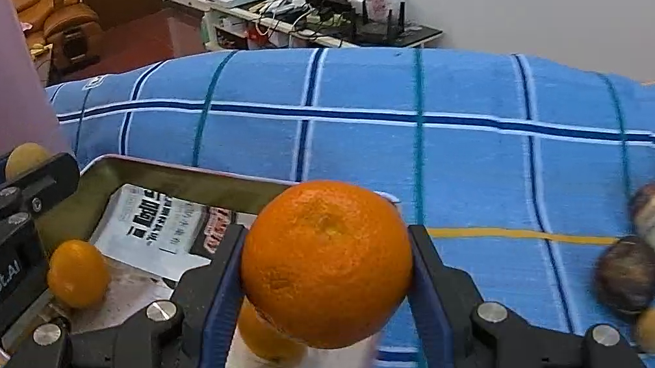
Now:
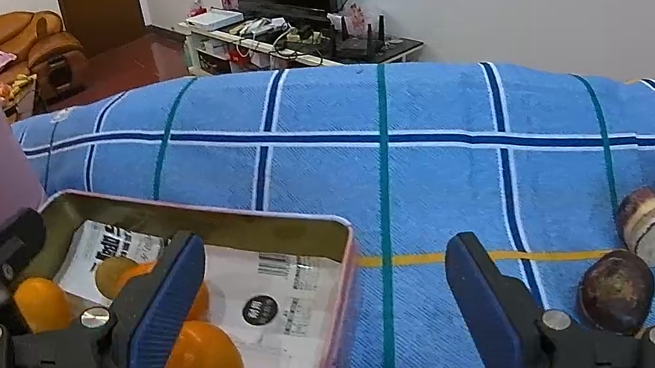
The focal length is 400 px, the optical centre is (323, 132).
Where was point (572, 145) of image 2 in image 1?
[593, 137]
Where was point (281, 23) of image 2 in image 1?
[302, 3]
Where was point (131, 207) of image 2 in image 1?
[172, 173]
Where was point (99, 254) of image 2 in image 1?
[137, 218]
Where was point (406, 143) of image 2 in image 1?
[440, 124]
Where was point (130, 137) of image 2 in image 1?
[169, 105]
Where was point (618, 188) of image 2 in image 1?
[633, 180]
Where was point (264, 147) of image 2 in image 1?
[304, 121]
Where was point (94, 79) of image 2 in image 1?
[109, 51]
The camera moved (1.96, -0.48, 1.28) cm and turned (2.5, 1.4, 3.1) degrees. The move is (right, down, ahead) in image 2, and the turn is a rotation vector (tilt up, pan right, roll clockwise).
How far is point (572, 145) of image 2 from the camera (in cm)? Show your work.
Same point in image 1: (593, 137)
Lens distortion: too large to triangulate
Depth ≈ 22.9 cm
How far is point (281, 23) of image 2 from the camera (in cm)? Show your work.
Same point in image 1: (302, 3)
Lens distortion: small
Without the rotation = (302, 3) rotated by (-2.5, -1.4, -3.1) degrees = (286, 23)
Disparity in x = 286 - 281 = 5 px, too small to triangulate
Depth ≈ 181.6 cm
